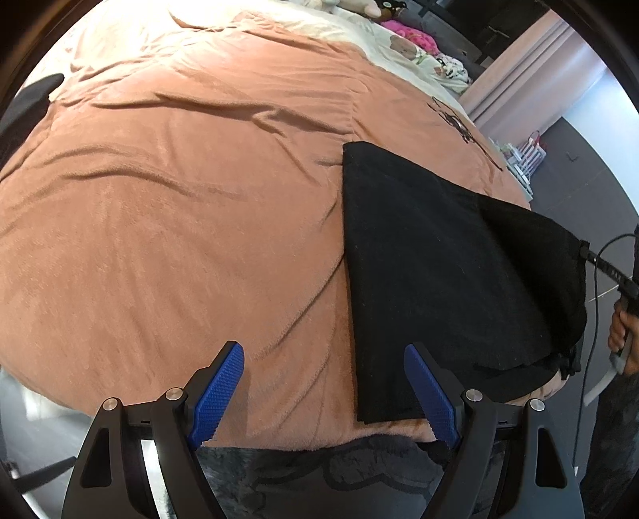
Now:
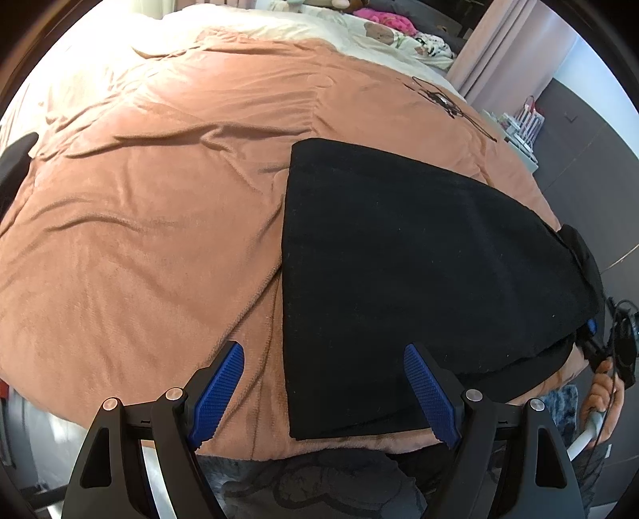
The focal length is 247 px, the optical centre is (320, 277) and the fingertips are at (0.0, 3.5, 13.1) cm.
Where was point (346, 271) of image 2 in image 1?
[401, 267]
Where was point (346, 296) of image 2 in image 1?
[402, 290]
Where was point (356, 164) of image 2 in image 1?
[400, 173]
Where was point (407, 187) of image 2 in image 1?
[439, 202]
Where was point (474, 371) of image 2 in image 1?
[495, 367]
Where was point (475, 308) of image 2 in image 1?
[490, 313]
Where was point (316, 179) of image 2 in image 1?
[369, 178]
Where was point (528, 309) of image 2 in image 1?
[525, 321]
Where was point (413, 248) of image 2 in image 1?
[447, 254]
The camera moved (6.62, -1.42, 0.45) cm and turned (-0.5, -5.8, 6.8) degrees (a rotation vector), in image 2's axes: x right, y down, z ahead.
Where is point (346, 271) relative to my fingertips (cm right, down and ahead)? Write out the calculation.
In image 1: (401, 267)
Lens distortion: small
With the camera's turn undone = (401, 267) rotated by (0.5, 5.8, -6.8) degrees = (428, 253)
Disparity in x = 428 - 346 = 82 px
Pixels from centre = 428 - 320 = 108 px
Depth = (focal length * move right - pixels from centre * move ahead) / disparity = (247 * 6.62 - 108 * 0.45) / 82 = (1635.14 - 48.6) / 82 = 1586.54 / 82 = 19.3 cm
Right of the camera = (x - centre x) * depth / focal length = (346 - 320) * 19.3 / 247 = 2.0 cm
Down from the camera = (y - centre y) * depth / focal length = (271 - 277) * 19.3 / 247 = -0.5 cm
Offset = (right, down, depth) - fingertips = (2.0, -0.5, 19.3) - (0.0, 3.5, 13.1) = (2.0, -4.0, 6.2) cm
Would the fingertips close on that exact spot? no
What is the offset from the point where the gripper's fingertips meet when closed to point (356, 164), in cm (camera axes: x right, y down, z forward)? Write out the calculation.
In image 1: (400, 173)
Lens distortion: too large to triangulate
Depth ≈ 24.6 cm
Right of the camera ≈ 3.9 cm
Down from the camera ≈ -12.2 cm
Offset = (right, down, depth) - fingertips = (3.9, -12.2, 24.6) - (0.0, 3.5, 13.1) = (3.9, -15.7, 11.5) cm
Would the fingertips close on that exact spot? no
